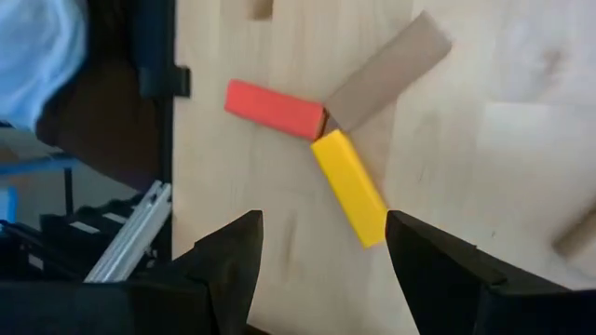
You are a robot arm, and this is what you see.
### In a left-right mirrored copy of the photo, which side of the red block at x=275, y=109 is the tan block at x=386, y=70 on, right or left?
A) left B) right
A)

### Suppose the frame were flipped horizontally; would the tan block at x=386, y=70 then be leftward of the red block at x=275, y=109?
A) yes B) no
A)

### After applying np.flipud to the image, which would appear higher, the yellow block at x=349, y=200 or the red block at x=275, y=109?
A) the yellow block B) the red block
A)

